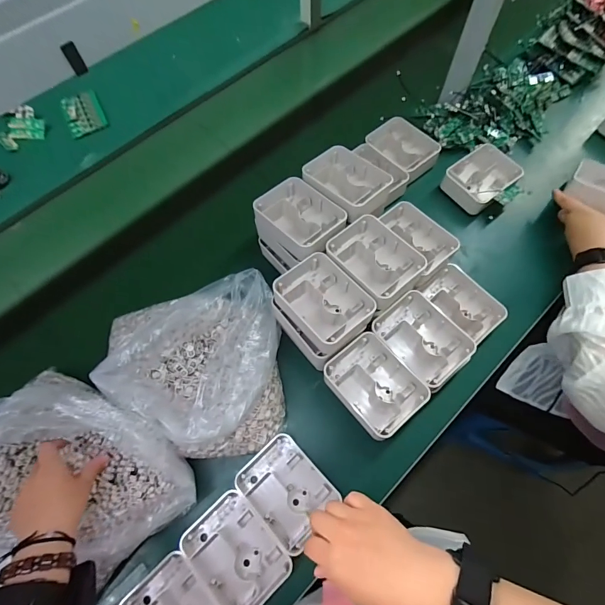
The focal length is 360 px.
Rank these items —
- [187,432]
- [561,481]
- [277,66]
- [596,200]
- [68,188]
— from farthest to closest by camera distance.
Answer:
1. [561,481]
2. [277,66]
3. [68,188]
4. [596,200]
5. [187,432]

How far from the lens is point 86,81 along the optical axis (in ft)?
2.809

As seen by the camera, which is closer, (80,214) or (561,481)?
(80,214)

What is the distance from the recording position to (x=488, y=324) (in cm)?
60.2

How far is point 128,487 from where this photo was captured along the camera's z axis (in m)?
0.463

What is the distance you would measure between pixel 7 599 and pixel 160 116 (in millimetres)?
931

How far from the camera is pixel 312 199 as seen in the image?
0.599m

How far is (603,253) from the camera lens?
1.805 ft

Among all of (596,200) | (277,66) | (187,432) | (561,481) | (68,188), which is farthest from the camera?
(561,481)

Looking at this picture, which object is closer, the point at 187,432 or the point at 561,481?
the point at 187,432

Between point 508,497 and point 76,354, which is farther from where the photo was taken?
point 508,497

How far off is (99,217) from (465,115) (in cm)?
83.7

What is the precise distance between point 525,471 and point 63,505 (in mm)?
1206

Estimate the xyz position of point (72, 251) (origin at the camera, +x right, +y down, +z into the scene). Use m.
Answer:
(-0.527, -0.117, 0.825)

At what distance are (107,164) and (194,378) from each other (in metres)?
0.567

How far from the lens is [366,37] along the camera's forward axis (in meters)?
1.040

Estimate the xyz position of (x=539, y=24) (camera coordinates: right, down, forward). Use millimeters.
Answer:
(573, -672, 872)

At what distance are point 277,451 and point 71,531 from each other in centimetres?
26.3

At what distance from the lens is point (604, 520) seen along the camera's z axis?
96.8 centimetres

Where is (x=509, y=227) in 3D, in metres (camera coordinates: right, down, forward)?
(0.405, -0.147, 0.703)

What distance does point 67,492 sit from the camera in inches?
15.50

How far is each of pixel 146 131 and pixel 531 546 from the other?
1.528 m

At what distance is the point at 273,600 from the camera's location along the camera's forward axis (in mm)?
453
